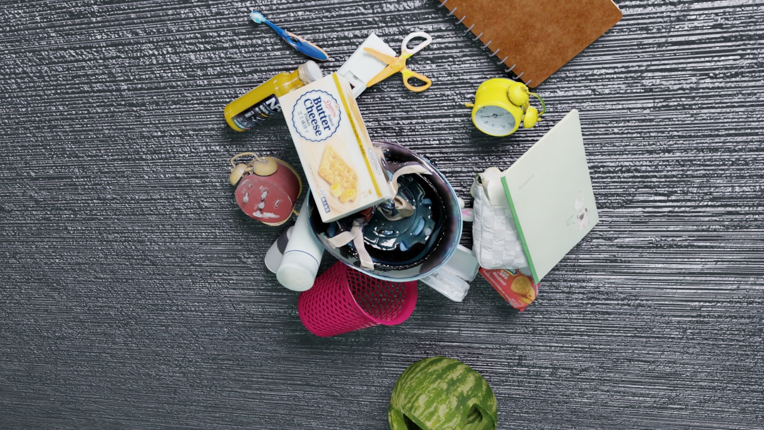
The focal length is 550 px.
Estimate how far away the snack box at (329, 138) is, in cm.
84.8
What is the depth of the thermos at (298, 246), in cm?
99.3
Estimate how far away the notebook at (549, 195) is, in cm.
91.4
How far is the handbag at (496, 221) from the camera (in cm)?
96.0
